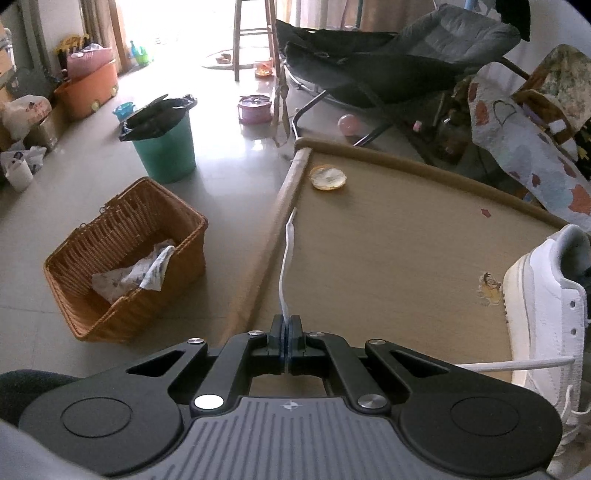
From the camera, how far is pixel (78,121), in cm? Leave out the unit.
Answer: 136.3
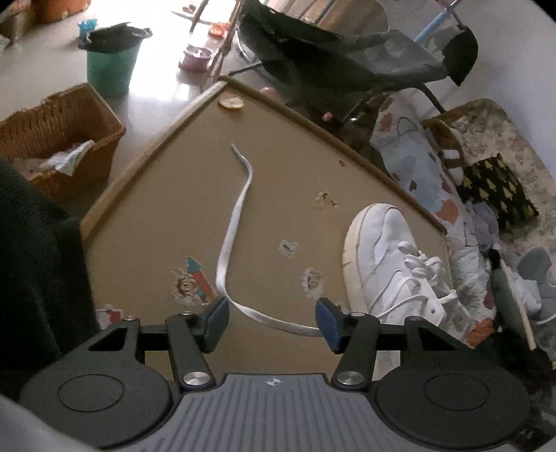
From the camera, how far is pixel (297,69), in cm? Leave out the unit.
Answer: 69.6
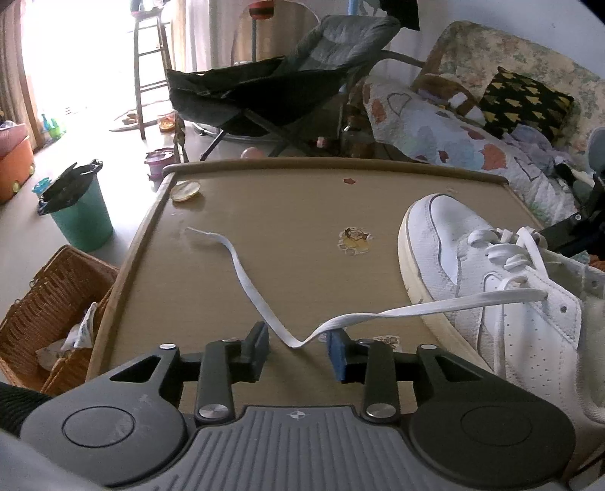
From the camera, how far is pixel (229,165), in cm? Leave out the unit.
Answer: 30.8
